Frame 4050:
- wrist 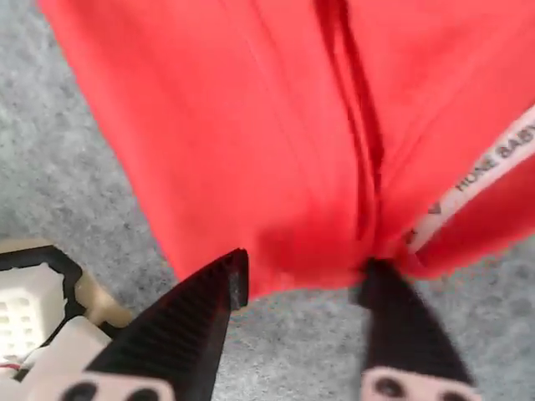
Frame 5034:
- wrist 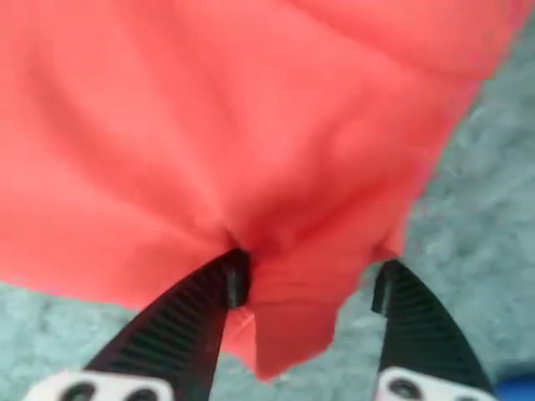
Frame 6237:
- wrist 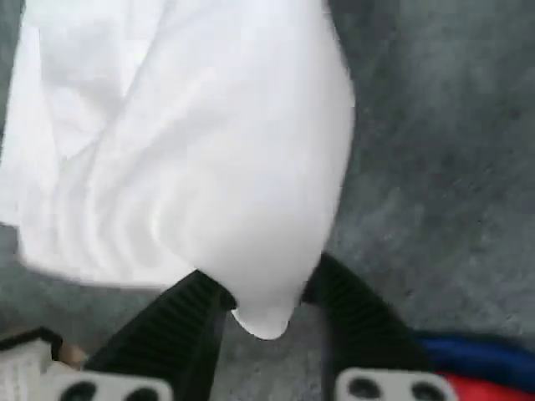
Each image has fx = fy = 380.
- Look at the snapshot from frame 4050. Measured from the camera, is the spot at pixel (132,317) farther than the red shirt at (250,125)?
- Yep
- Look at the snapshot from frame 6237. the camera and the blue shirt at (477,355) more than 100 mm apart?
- Yep
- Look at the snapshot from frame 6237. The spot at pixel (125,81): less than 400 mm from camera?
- Yep
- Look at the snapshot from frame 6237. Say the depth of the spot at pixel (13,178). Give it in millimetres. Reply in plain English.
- The spot at pixel (13,178) is at a depth of 216 mm.
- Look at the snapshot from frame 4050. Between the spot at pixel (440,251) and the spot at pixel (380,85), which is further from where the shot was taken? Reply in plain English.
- Of the pair the spot at pixel (380,85) and the spot at pixel (440,251), the one farther out is the spot at pixel (440,251).
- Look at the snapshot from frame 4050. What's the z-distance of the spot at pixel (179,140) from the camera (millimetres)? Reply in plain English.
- From where the picture was taken, the spot at pixel (179,140) is about 116 mm away.
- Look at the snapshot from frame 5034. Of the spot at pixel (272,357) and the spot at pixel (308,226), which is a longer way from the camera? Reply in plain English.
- Of the spot at pixel (272,357) and the spot at pixel (308,226), the more remote from the camera is the spot at pixel (272,357).
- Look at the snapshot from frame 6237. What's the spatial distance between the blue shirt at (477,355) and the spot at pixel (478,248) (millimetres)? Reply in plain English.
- Measured point to point, the blue shirt at (477,355) and the spot at pixel (478,248) are 77 mm apart.
